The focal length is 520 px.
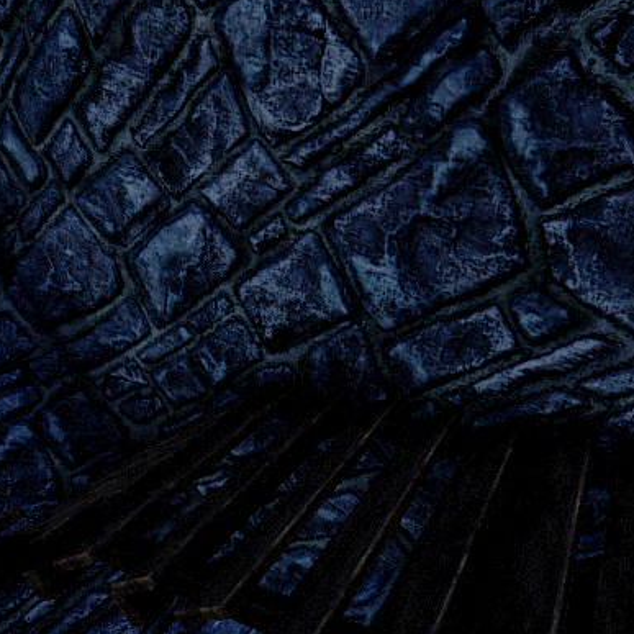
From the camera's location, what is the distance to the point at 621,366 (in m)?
2.53

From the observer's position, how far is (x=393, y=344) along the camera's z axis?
10.7 ft

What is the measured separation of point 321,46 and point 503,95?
3.38 ft

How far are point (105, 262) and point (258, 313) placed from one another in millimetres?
1510

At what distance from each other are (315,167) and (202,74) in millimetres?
932

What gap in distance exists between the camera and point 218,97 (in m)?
3.32

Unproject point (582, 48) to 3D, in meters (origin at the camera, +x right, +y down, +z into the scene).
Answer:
(1.17, -1.18, 2.17)

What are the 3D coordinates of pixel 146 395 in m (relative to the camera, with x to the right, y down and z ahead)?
(-1.46, 0.69, 4.86)

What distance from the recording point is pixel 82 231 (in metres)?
4.50

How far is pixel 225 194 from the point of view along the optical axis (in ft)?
11.7

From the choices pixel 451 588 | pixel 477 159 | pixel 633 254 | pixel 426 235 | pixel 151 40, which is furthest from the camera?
pixel 151 40

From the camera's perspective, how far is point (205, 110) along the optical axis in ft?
11.2

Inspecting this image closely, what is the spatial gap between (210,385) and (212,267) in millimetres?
1028

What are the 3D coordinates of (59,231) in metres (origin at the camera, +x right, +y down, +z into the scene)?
(-2.08, -0.71, 4.66)

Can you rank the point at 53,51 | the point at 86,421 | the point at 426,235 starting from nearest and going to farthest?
the point at 426,235
the point at 53,51
the point at 86,421

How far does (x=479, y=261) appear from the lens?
2.76 meters

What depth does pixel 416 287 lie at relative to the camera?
3.03m

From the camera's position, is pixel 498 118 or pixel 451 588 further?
pixel 498 118

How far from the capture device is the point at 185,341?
4.31 m

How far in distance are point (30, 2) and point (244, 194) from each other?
6.75ft

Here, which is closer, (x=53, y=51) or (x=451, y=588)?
(x=451, y=588)

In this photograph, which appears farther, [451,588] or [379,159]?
[379,159]

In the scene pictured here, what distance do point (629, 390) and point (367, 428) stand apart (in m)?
1.45
